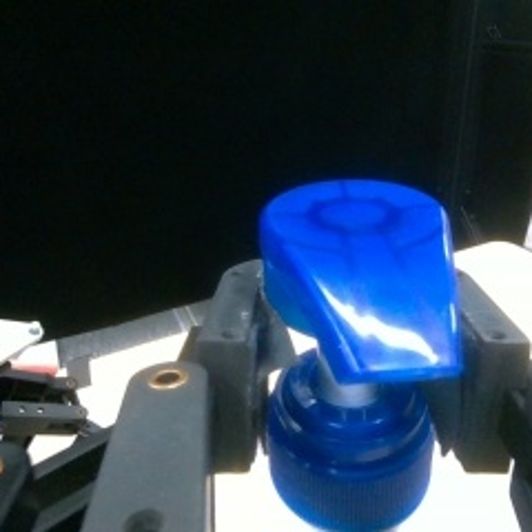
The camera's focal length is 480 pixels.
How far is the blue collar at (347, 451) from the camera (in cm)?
7.9
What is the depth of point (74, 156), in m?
1.099
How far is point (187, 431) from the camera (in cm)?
5.8
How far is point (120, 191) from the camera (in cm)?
117.8
